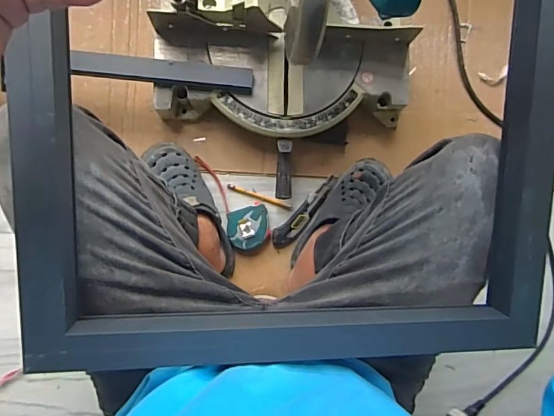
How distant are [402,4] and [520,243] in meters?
0.251

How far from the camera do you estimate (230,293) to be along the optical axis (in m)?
0.529

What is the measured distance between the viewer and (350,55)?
796 mm

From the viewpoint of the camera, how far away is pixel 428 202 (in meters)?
0.478

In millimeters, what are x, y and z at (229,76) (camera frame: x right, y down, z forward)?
(-82, -228, 780)

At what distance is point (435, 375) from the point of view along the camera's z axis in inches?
36.04

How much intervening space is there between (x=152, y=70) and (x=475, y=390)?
2.873 feet

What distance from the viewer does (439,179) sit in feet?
1.559

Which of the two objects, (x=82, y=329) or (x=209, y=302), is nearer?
(x=82, y=329)

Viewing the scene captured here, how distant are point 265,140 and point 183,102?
167 mm

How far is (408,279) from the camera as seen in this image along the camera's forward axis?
18.81 inches

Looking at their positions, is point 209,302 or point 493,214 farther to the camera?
point 209,302

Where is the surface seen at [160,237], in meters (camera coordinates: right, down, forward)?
(-0.124, 0.032, 0.487)

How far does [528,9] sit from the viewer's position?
41.0 cm

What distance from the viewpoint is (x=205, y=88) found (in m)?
0.793

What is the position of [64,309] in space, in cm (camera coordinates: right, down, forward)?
(-17.9, 8.7, 38.7)

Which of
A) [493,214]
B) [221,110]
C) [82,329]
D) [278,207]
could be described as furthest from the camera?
[278,207]

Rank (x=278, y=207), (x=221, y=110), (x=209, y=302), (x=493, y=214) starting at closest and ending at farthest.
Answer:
(x=493, y=214) < (x=209, y=302) < (x=221, y=110) < (x=278, y=207)

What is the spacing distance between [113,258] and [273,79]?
47.5cm

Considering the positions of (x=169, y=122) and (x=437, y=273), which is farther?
(x=169, y=122)

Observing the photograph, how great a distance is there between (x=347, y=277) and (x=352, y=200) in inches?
12.79

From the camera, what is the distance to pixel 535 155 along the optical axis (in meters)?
0.407

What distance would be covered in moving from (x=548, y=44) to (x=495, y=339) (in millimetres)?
295
